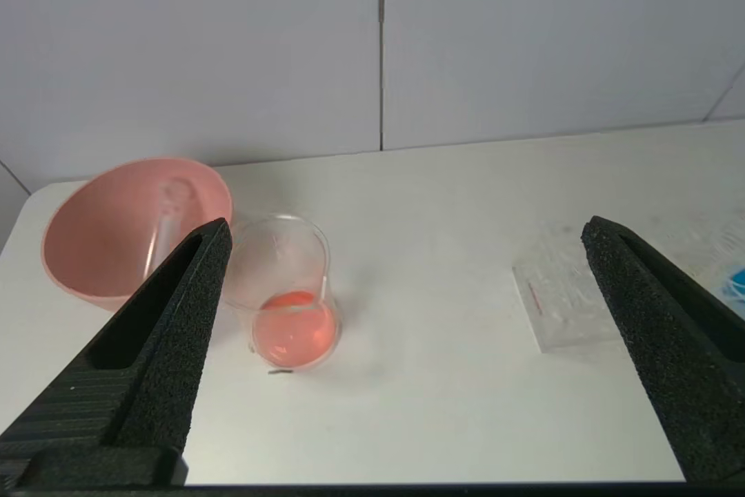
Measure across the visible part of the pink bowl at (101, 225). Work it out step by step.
Physical size ≈ 14.9 cm
Edge pixels: (54, 282), (208, 166)
Apparent size = sqrt((208 - 54)^2 + (282 - 166)^2) = 193 px
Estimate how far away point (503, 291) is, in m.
0.402
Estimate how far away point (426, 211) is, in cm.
45.8
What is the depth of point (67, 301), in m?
0.409
